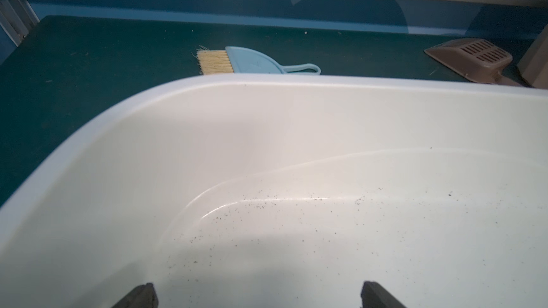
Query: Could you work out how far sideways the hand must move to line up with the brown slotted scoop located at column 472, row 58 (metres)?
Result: Roughly 0.295 metres right for the brown slotted scoop located at column 472, row 58.
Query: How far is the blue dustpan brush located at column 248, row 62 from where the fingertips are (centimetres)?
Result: roughly 23.6 centimetres
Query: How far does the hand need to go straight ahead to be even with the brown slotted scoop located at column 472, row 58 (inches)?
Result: Approx. 10.3 inches.
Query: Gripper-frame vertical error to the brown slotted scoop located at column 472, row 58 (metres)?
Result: The TCP, moving up or down in the gripper frame to center on the brown slotted scoop located at column 472, row 58, needs to go 0.072 metres up.
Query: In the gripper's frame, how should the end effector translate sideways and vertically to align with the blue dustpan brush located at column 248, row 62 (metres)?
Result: To line the gripper up with the blue dustpan brush located at column 248, row 62 in its own frame, it should move 0.015 metres left and 0.069 metres up.
